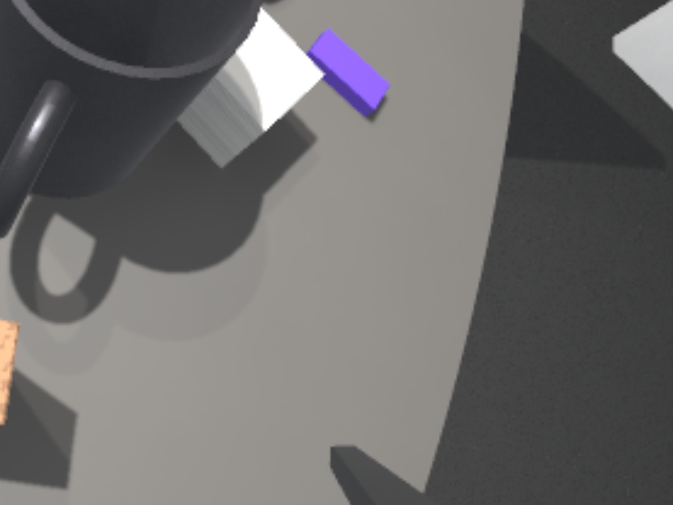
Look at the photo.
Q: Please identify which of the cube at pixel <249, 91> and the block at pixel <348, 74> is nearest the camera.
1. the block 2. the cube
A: 2
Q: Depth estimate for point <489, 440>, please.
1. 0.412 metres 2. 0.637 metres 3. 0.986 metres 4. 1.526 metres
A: 4
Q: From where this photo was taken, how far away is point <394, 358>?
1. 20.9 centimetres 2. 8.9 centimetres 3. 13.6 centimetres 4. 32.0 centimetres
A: 4
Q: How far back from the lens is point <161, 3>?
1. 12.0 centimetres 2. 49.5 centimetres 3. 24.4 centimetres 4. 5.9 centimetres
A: 3
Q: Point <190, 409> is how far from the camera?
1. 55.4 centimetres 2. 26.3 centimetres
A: 2
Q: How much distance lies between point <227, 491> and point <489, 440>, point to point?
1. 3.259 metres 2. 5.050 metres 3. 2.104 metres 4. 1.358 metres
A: 4
